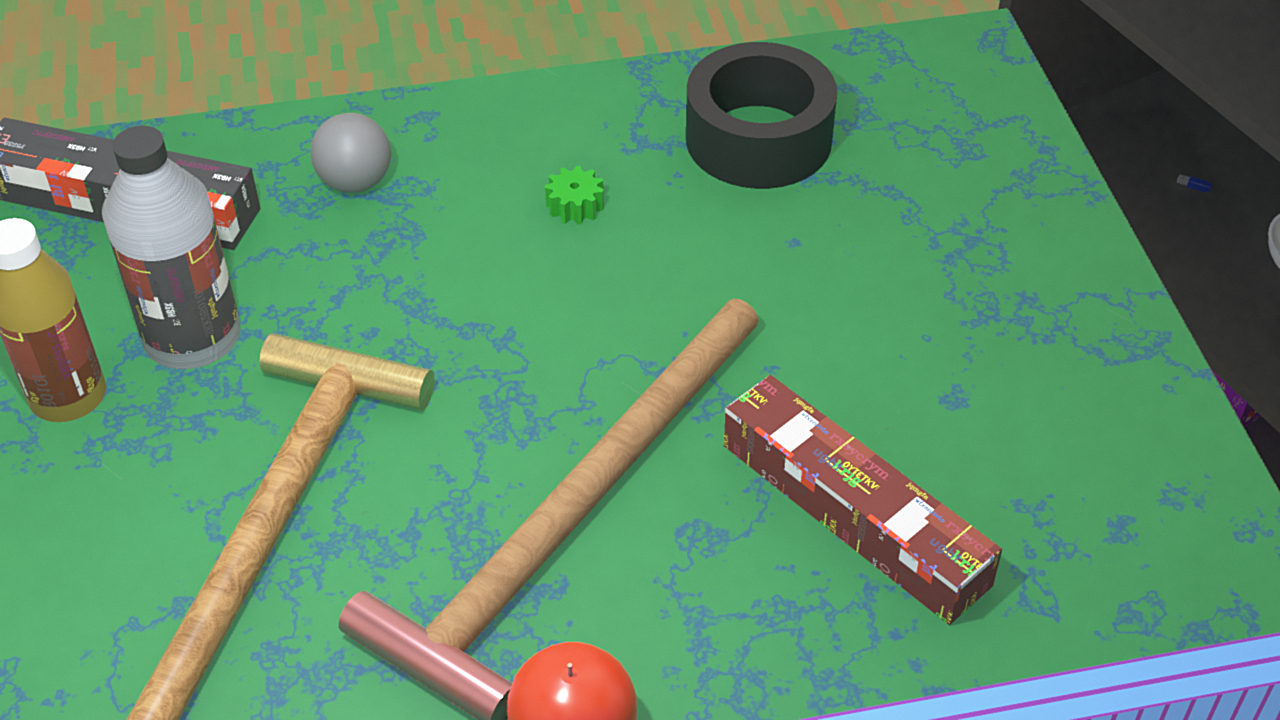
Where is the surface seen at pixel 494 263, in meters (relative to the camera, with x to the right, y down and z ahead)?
(-0.101, -0.067, 1.219)

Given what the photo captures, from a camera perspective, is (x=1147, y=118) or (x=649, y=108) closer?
(x=649, y=108)

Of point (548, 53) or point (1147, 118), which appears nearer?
point (1147, 118)

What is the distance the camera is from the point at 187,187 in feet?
3.531

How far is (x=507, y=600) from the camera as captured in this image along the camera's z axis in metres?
1.017

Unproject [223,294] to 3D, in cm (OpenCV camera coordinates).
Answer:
(-26.9, -4.2, 113.5)

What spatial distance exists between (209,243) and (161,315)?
0.059 m

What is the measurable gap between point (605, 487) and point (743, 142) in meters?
0.302

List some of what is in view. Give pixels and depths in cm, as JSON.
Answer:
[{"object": "box", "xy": [862, 499], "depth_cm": 103.2}, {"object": "hammer", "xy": [274, 501], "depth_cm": 105.1}]

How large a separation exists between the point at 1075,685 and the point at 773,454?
0.454 metres

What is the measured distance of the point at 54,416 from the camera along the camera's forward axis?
3.675 ft

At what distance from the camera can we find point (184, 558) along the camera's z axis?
3.455 ft

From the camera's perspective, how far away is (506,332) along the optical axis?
117.6 cm

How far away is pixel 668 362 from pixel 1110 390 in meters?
0.287

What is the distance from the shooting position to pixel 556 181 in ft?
4.095

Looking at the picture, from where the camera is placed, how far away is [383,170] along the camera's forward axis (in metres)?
1.247

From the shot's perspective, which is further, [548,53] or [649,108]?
[548,53]

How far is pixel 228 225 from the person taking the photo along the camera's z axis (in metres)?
1.210
